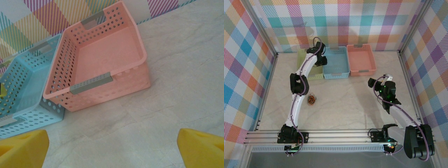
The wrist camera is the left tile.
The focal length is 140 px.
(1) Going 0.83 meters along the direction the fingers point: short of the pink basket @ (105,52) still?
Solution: no
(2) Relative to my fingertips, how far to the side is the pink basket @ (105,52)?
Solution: left by 19 millimeters
